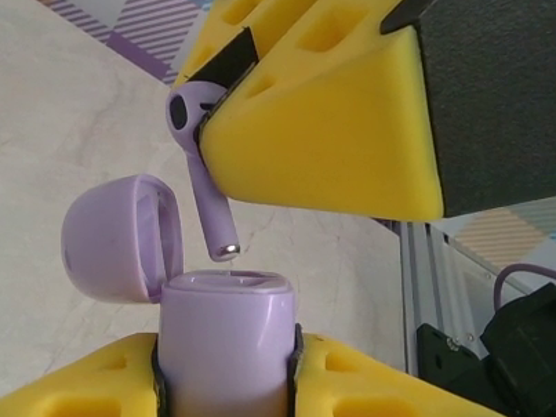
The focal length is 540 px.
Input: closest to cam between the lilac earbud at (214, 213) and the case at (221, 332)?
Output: case
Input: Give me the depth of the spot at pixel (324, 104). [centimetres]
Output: 8.1
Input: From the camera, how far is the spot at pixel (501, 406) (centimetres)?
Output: 42.2
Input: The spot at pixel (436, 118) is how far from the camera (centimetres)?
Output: 8.2
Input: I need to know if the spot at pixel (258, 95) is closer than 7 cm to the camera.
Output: No
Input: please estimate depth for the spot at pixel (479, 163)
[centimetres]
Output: 8.9
